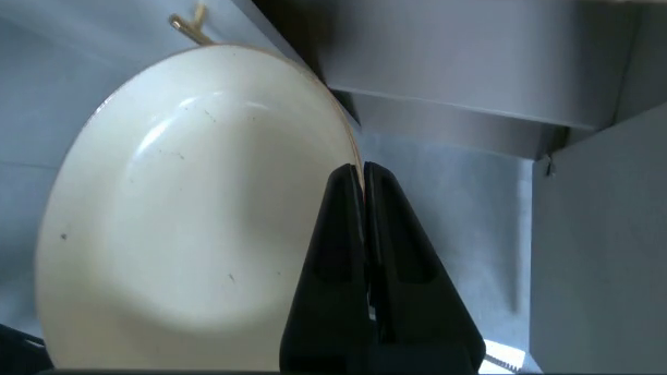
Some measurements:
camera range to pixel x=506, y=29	0.507m.
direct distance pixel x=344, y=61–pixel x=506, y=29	0.241m.
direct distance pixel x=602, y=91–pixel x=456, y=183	0.411m.
